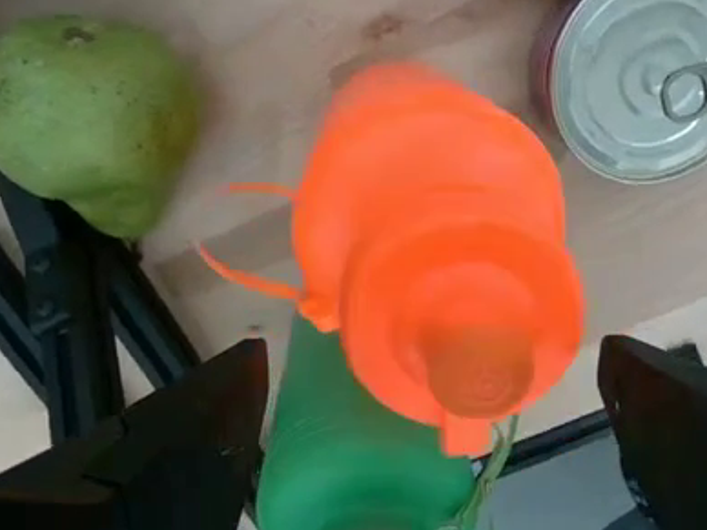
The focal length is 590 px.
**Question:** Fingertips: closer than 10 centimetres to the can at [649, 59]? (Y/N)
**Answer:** N

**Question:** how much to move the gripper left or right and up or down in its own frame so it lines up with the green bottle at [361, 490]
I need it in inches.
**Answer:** Left 0.6 inches; down 2.8 inches

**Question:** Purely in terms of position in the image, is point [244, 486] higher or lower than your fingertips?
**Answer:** Lower

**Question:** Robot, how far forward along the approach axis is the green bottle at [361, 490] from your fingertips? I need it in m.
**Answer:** About 0.045 metres

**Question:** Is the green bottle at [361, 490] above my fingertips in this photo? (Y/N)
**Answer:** N

